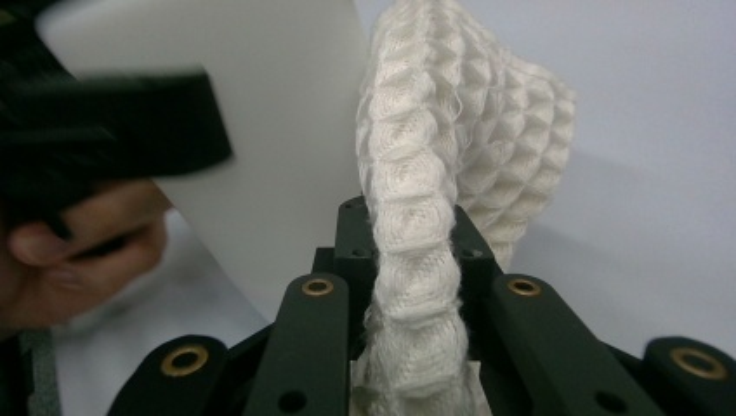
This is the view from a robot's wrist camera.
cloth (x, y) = (426, 215)
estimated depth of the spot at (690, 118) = 7.4 inches.
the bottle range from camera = Bottle not visible.
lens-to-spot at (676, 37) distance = 9.2 inches.
